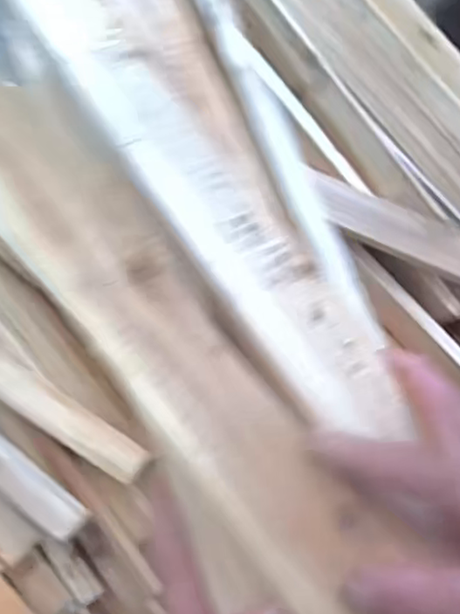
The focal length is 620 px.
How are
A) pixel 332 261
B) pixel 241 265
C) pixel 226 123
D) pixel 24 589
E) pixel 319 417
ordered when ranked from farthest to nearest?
pixel 24 589, pixel 226 123, pixel 332 261, pixel 241 265, pixel 319 417

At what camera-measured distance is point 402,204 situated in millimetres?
637

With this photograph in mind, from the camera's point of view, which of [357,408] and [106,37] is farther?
[106,37]

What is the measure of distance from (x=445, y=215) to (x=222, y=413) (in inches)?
17.06

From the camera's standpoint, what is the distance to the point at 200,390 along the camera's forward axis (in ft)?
0.956

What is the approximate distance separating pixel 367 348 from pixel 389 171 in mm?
393

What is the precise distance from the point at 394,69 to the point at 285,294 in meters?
0.509

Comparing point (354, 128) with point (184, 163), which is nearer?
point (184, 163)

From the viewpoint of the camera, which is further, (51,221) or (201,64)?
(201,64)

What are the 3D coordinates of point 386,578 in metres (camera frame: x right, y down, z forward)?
(0.060, 0.104, 0.226)

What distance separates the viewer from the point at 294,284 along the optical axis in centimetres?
30.7

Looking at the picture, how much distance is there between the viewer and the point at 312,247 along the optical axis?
0.343 m

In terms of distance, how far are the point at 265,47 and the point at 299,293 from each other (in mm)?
446

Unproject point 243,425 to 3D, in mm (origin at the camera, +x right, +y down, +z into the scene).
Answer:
(6, 55, 281)

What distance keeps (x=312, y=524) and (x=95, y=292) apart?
0.158 metres

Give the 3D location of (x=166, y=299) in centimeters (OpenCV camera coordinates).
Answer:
(-3.1, -0.3, 31.3)

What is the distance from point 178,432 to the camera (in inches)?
11.35

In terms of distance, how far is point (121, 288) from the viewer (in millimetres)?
321

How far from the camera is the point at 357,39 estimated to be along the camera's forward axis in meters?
0.725

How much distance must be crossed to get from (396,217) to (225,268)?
1.229 feet

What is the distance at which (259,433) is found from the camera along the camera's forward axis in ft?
0.911

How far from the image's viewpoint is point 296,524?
0.257 metres

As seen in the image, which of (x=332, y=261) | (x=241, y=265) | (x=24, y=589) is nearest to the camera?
(x=241, y=265)
